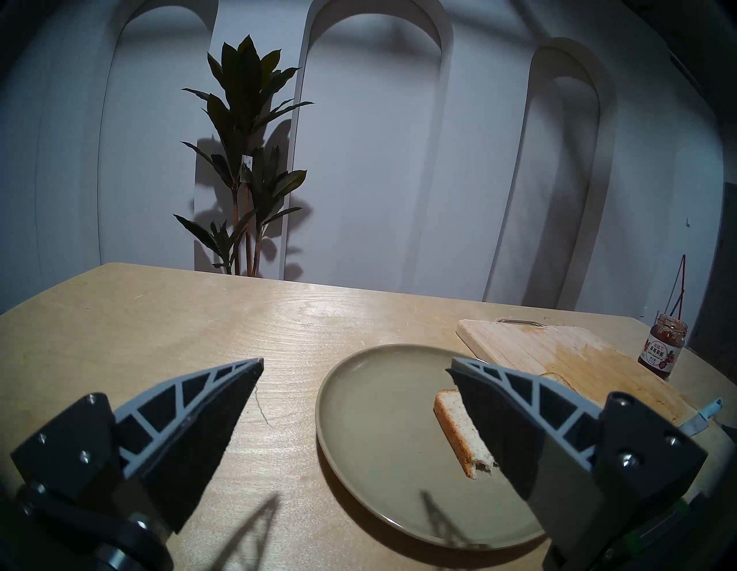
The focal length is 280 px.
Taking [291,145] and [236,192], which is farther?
[291,145]

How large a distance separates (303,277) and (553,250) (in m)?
1.828

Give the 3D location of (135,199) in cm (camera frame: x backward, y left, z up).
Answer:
(-156.6, 143.5, 53.1)

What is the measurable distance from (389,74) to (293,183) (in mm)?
887

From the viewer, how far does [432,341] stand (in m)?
0.367

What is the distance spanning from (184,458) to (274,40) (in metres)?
1.799

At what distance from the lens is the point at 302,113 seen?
154.8cm

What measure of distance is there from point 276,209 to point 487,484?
1545 millimetres

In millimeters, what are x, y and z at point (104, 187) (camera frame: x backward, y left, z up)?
(-1516, 1669, 620)

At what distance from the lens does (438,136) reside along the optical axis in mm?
1508

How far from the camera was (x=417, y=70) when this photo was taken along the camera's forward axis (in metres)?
1.528

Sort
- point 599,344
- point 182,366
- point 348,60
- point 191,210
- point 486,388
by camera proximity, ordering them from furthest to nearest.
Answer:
point 191,210, point 348,60, point 599,344, point 182,366, point 486,388

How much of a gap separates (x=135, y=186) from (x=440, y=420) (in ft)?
6.947

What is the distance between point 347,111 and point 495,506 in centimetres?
183.2

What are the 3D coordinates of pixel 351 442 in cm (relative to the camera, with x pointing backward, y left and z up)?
(-18.4, 0.8, -10.8)

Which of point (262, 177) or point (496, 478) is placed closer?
point (496, 478)

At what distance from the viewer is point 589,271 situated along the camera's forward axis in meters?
1.817

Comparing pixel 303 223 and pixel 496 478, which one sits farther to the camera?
pixel 303 223

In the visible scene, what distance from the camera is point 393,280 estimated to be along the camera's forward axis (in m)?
1.896

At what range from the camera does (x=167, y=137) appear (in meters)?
1.483

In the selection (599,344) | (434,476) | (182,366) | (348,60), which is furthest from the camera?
(348,60)

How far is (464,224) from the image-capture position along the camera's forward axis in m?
1.643

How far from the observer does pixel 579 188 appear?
1.839 metres
